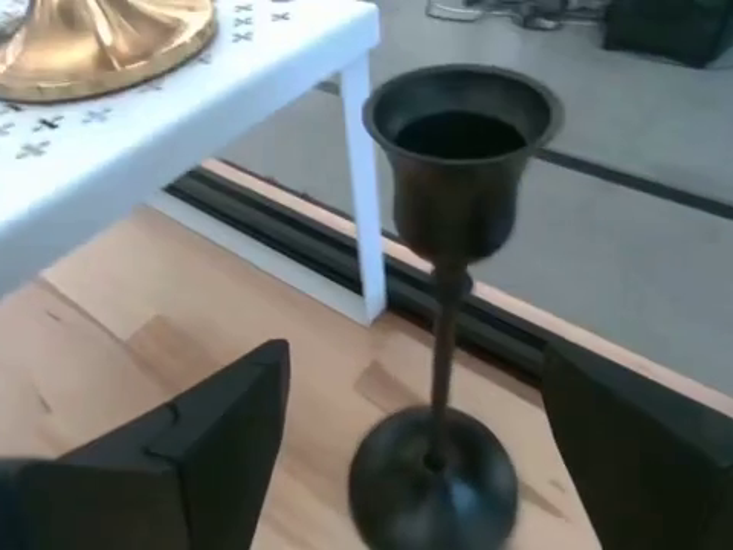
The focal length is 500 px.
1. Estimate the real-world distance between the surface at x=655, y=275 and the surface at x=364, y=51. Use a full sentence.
The direct distance between the surface at x=655, y=275 and the surface at x=364, y=51 works out to 143.4 cm.
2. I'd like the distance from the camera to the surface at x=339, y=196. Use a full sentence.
Along the camera's viewing axis, the surface at x=339, y=196 is 163.4 cm out.
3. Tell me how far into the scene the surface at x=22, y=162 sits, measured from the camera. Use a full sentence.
From the viewpoint of this photo, the surface at x=22, y=162 is 10.7 cm away.
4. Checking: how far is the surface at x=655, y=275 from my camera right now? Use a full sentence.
From the lens, the surface at x=655, y=275 is about 135.2 cm away.
